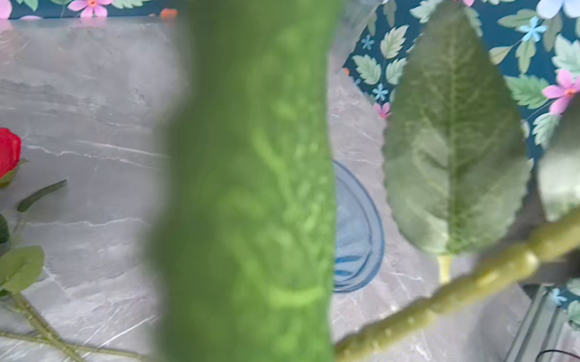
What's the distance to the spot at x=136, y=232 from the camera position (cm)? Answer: 41.9 cm.
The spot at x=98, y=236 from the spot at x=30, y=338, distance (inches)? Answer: 4.2 in.
